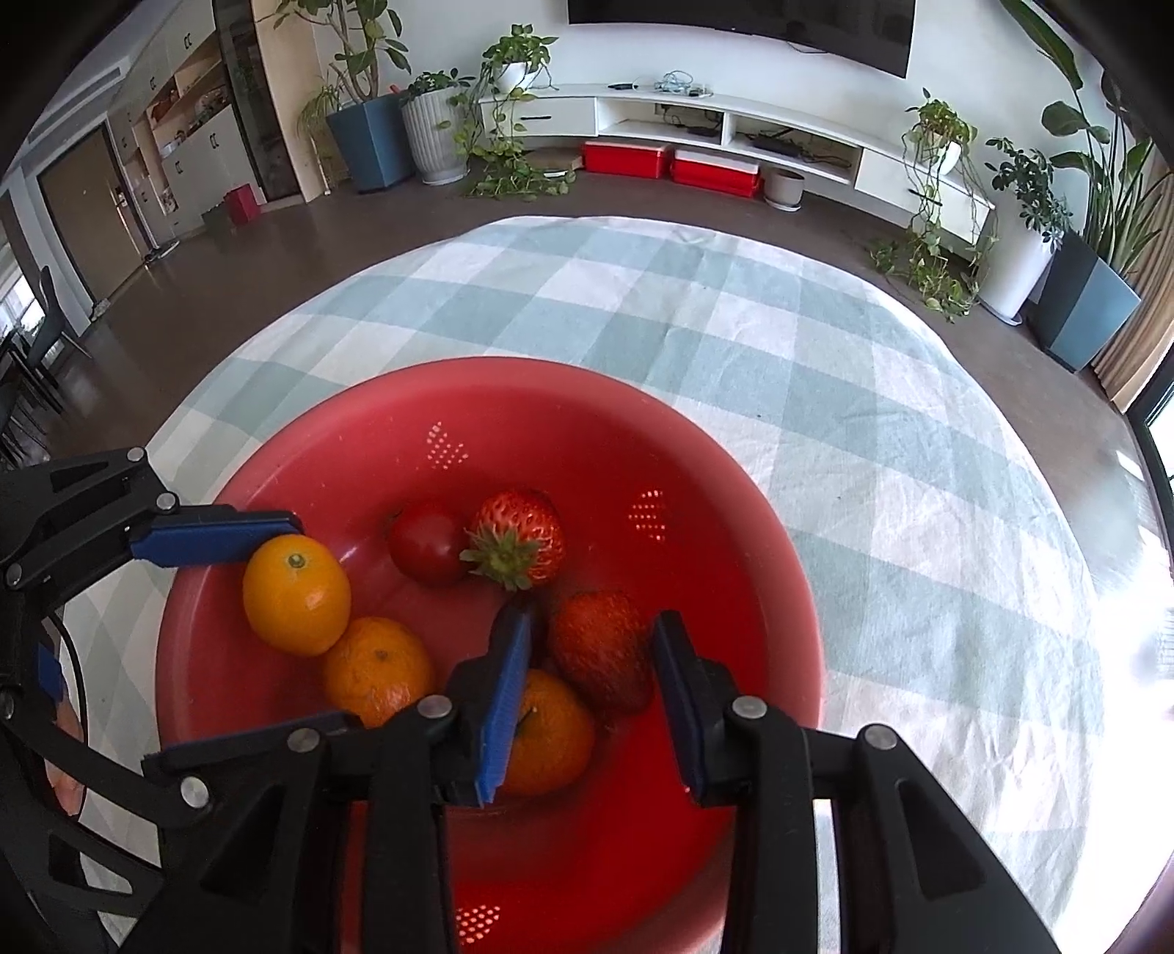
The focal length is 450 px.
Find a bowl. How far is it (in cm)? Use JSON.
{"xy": [613, 862], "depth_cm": 9.2}
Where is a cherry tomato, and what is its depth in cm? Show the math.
Location: (425, 534)
Endpoints: (426, 500), (428, 585)
Span in the image = √((428 - 426)² + (585 - 500)²) = 85 px
Actual span ≈ 3.0 cm
Distance = focal length × actual span / span in the image = 450 × 3.0 / 85 = 15.9 cm
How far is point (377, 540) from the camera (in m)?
0.165
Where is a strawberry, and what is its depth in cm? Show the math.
Location: (515, 531)
Endpoints: (474, 516), (562, 561)
Span in the image = √((562 - 474)² + (561 - 516)²) = 99 px
Actual span ≈ 3.2 cm
Distance = focal length × actual span / span in the image = 450 × 3.2 / 99 = 14.5 cm
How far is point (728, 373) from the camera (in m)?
0.220
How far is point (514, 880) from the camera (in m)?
0.095
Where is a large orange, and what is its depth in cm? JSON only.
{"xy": [295, 584], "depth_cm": 10.4}
